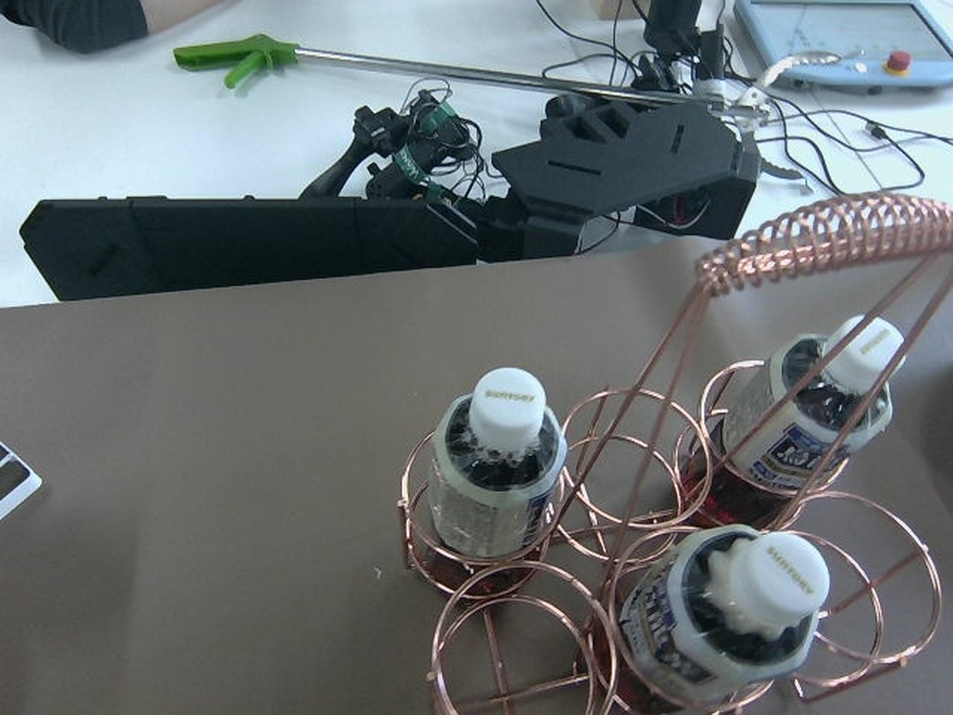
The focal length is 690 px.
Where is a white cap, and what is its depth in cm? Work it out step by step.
Position in the image: (508, 405)
Edge pixels: (496, 449), (518, 370)
Size in the image = sqrt((518 - 496)^2 + (449 - 370)^2) = 82 px
True size ≈ 3.4 cm
Distance = focal length * true size / size in the image = 690 * 3.4 / 82 = 28.6 cm
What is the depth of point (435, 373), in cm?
54.3
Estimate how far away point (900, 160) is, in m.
0.90
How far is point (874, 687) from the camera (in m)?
0.42
